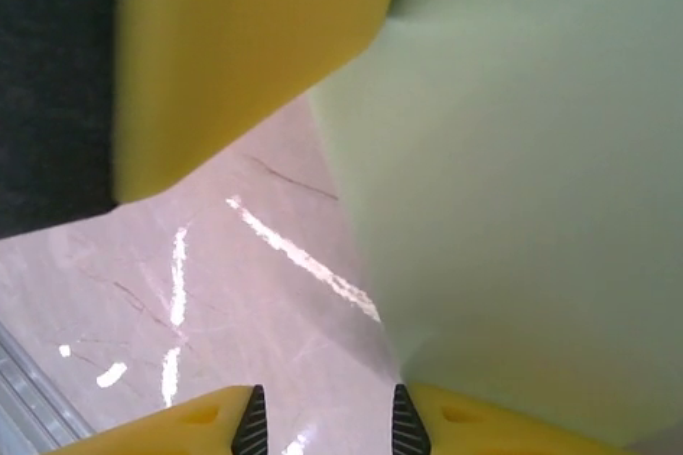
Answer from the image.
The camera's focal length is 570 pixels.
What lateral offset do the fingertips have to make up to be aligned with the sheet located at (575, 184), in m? For the sheet located at (575, 184): 0.028 m to the right.
